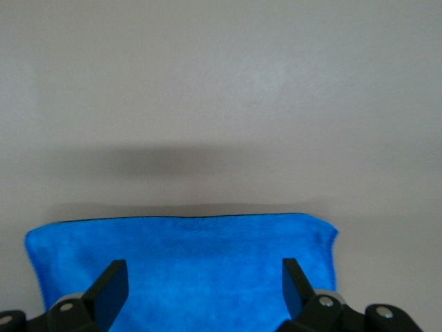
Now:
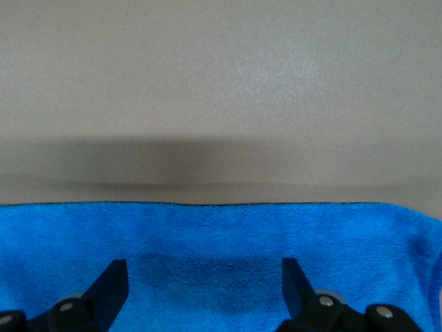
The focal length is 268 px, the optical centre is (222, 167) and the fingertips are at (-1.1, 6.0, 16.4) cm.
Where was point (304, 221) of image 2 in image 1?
[251, 225]
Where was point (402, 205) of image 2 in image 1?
[310, 214]
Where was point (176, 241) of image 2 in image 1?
[178, 238]
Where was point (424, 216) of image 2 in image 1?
[321, 221]
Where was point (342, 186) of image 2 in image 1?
[273, 203]
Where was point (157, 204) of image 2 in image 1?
[167, 217]
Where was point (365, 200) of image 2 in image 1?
[288, 212]
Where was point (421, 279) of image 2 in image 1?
[324, 257]
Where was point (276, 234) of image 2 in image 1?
[236, 233]
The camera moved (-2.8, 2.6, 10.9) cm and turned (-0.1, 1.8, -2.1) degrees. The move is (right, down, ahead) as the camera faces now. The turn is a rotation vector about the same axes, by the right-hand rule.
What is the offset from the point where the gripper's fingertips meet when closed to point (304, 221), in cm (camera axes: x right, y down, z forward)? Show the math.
In image 1: (251, 225)
Lens distortion: small
With the camera's turn undone = (251, 225) rotated by (0.1, -1.8, 2.1) degrees = (240, 225)
Parallax in x = 240 - 304 = -64 px
Pixels from centre = 240 - 222 = 18 px
Depth = (focal length × move right - pixels from centre × move ahead) / parallax = (268 × (-2.8) - 18 × 10.9) / (-64) = (-750.4 - 196.2) / (-64) = -946.6 / (-64) = 14.8 cm
Right of the camera = (x - centre x) × depth / focal length = (304 - 222) × 14.8 / 268 = 4.5 cm
Down from the camera = (y - centre y) × depth / focal length = (221 - 167) × 14.8 / 268 = 3.0 cm
From the fingertips = (right, down, depth) - fingertips = (4.5, 3.0, 14.8) - (-1.1, 6.0, 16.4) = (5.6, -3.0, -1.6) cm
Would closing now pinch that exact spot? no
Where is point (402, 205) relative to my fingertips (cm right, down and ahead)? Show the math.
In image 1: (310, 214)
Lens distortion: small
With the camera's turn undone = (310, 214) rotated by (0.1, -1.8, 2.1) degrees = (299, 216)
Parallax in x = 299 - 402 = -103 px
Pixels from centre = 299 - 222 = 77 px
Depth = (focal length × move right - pixels from centre × move ahead) / parallax = (268 × (-2.8) - 77 × 10.9) / (-103) = (-750.4 - 839.3) / (-103) = -1589.7 / (-103) = 15.4 cm
Right of the camera ≈ 10.5 cm
Down from the camera ≈ 2.2 cm
From the fingertips = (right, down, depth) - fingertips = (10.5, 2.2, 15.4) - (-1.1, 6.0, 16.4) = (11.6, -3.8, -1.0) cm
Would closing now pinch that exact spot? no
